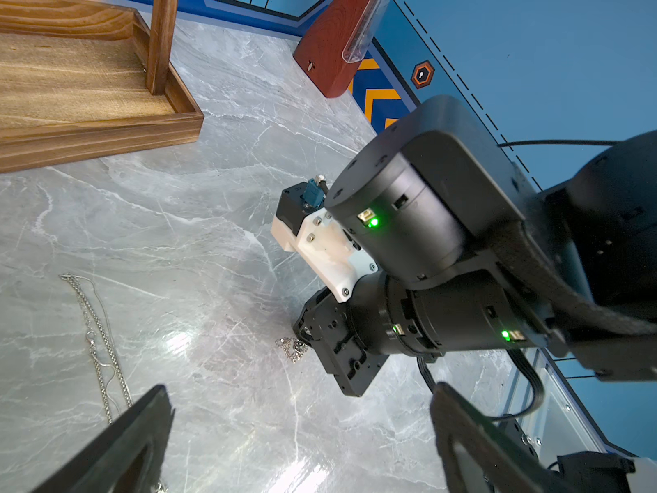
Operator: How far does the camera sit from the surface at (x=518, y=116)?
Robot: Roughly 19.7 in
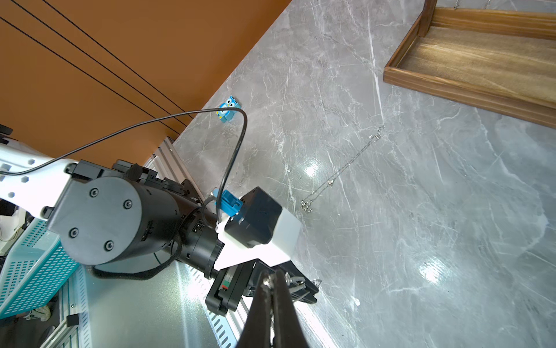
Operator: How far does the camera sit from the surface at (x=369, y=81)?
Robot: Roughly 17.0 in
